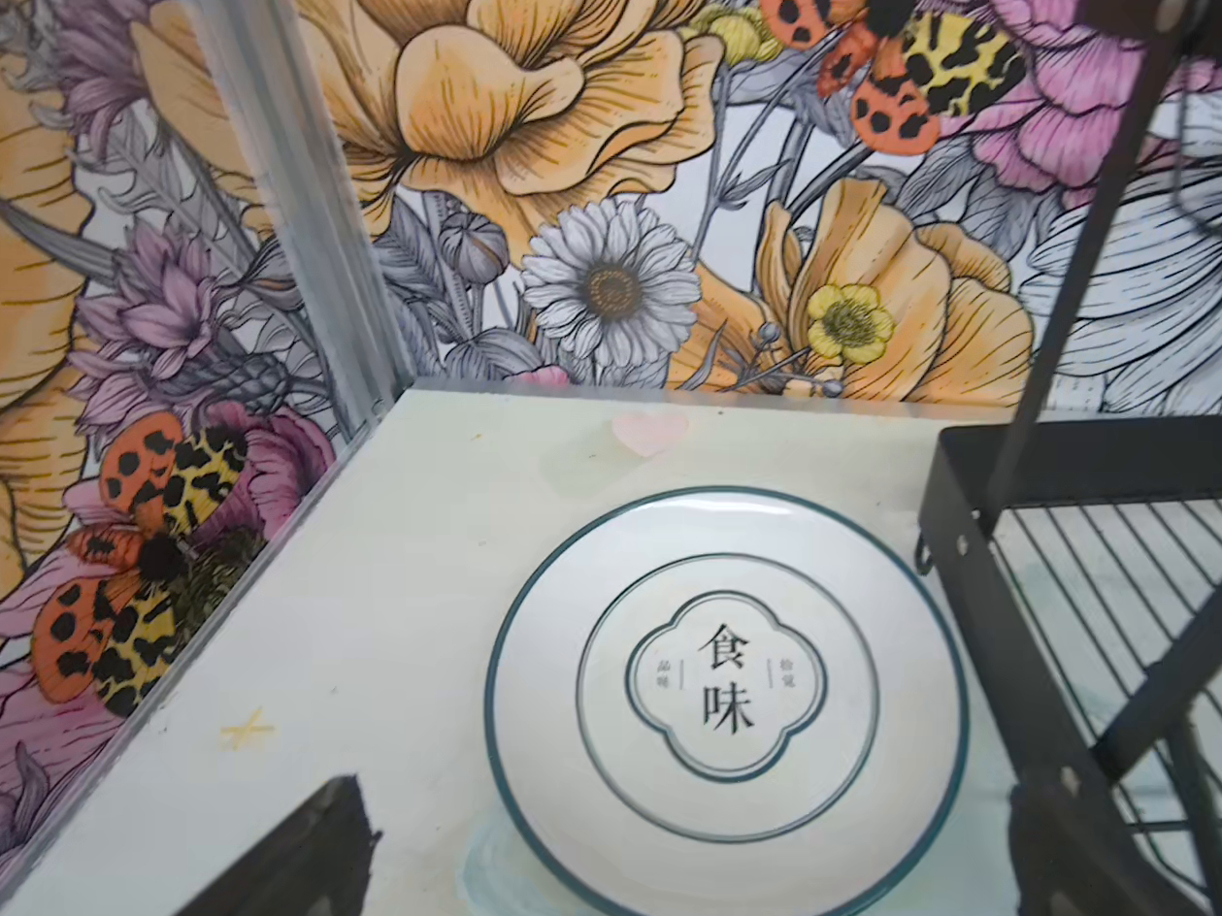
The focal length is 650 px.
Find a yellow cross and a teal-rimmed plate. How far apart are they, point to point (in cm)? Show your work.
Yellow cross: at (252, 729), depth ≈ 28.7 cm
Teal-rimmed plate: at (725, 709), depth ≈ 28.1 cm
Difference across the image ≈ 20.7 cm
Depth difference = 28.7 − 28.1 = 0.6 cm
Distance = √(difference across the image² + depth difference²) = √(20.7² + 0.6²) = 20.7 cm
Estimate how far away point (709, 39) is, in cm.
36.9
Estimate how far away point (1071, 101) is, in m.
0.361
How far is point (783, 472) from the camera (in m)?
0.405
